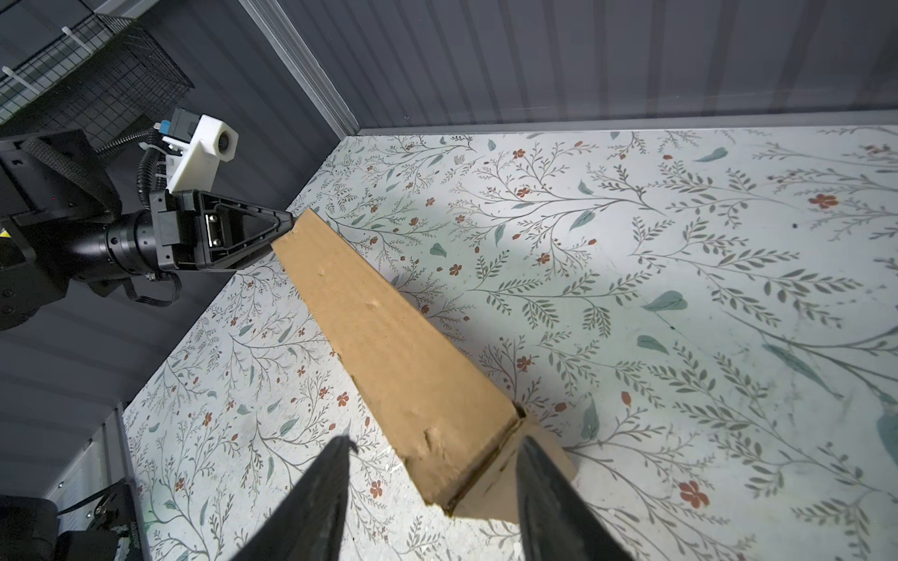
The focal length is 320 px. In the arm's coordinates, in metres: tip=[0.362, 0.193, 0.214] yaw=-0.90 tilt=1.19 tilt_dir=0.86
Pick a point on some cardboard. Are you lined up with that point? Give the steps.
Cardboard: at (453, 427)
Going straight down, the gripper lands at: (476, 475)
Error right in the picture ≈ -0.008 m
Error up in the picture ≈ 0.017 m
Picture right, in the arm's axes = (cos(yaw), sin(yaw)) = (cos(-0.90), sin(-0.90)) = (0.622, -0.783)
Picture up, in the arm's axes = (-sin(yaw), cos(yaw)) = (0.783, 0.622)
Move = error right × picture right + error up × picture up = -0.008 × (0.622, -0.783) + 0.017 × (0.783, 0.622) = (0.008, 0.017) m
Target = tip + move = (0.362, 0.193) + (0.008, 0.017) = (0.370, 0.210) m
Length of the move = √(0.008² + 0.017²) = 0.019 m
Lined up (within 0.02 m)? 0.019 < 0.02, so yes
